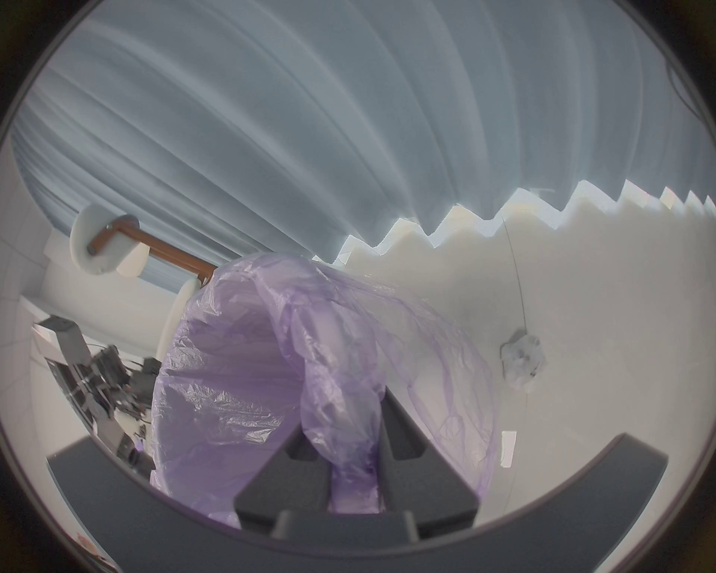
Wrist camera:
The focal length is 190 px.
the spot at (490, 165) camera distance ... 32 centimeters
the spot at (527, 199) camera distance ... 42 centimeters
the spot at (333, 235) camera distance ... 71 centimeters
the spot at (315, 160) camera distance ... 40 centimeters
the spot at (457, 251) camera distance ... 52 centimeters
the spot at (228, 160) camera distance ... 40 centimeters
